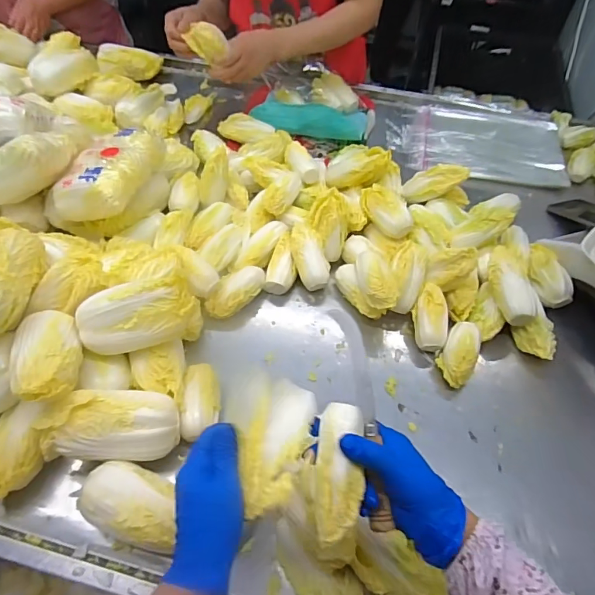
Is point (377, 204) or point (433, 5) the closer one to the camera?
point (377, 204)

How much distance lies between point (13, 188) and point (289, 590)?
0.686m

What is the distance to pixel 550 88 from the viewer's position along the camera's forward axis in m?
1.462

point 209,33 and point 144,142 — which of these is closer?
point 144,142

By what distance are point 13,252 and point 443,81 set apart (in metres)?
1.664

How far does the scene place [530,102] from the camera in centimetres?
153.4

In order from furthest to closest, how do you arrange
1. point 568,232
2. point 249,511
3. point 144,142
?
1. point 568,232
2. point 144,142
3. point 249,511

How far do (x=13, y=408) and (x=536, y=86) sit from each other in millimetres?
1754

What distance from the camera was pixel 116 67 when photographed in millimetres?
1048

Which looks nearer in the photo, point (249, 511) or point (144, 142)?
point (249, 511)

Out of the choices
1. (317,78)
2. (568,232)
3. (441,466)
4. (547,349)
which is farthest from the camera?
(317,78)

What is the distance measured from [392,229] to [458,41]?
134.9 cm

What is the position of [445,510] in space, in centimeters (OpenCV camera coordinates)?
(13.0, 18.6, 38.5)

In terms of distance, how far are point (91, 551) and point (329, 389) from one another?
0.346 metres

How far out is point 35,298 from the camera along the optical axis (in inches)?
22.91

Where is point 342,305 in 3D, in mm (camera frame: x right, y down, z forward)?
(74, 14, 716)

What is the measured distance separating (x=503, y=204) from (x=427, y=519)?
619 millimetres

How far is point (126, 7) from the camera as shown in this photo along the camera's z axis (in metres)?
2.245

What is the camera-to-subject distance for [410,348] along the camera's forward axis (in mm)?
695

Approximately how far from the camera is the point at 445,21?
1669 millimetres

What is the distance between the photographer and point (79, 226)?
2.403ft

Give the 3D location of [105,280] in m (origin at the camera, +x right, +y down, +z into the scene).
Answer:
(-0.259, -0.023, 0.592)

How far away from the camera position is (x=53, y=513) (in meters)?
0.523
